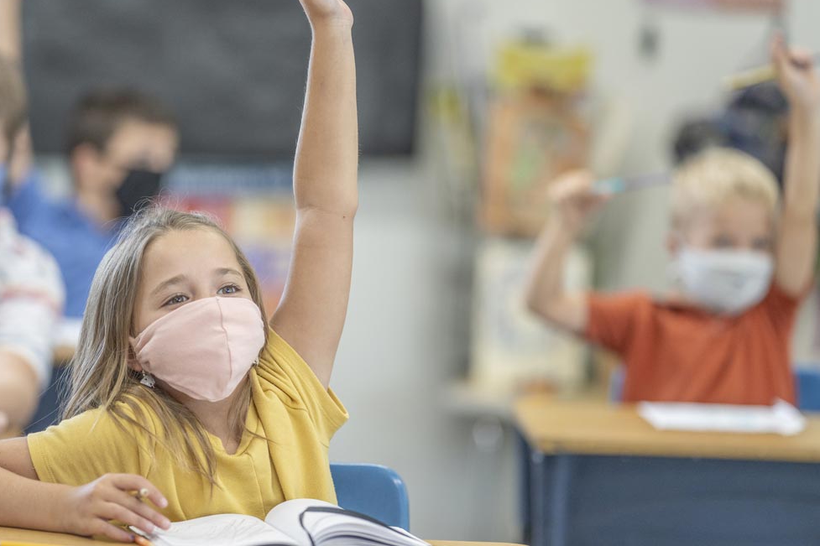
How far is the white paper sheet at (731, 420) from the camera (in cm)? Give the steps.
Opposite edges: (642, 418), (805, 418)
True size ≈ 25.0 cm
Apparent size = 805 - 642 = 163 px
Focal length ≈ 2810 px
Depth = focal length × true size / apparent size = 2810 × 25.0 / 163 = 431.0 cm
